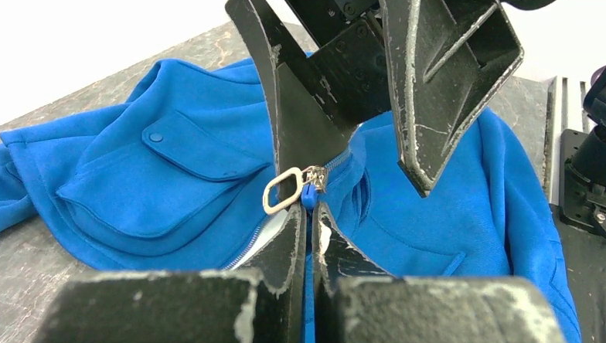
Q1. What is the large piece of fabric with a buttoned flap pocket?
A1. It looks like a jacket or a similar garment.

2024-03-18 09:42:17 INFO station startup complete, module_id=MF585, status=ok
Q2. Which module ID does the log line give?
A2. The log line gives the module ID as MF585.

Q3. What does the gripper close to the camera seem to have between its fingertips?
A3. It seems to be pinching a zipper pull with a small loop on it.

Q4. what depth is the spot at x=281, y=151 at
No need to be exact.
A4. 156 mm

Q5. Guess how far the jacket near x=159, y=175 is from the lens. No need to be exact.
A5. 399 mm

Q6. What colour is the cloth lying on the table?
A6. The cloth is bright blue.

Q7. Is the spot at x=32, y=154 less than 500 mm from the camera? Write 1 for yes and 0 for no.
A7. 1

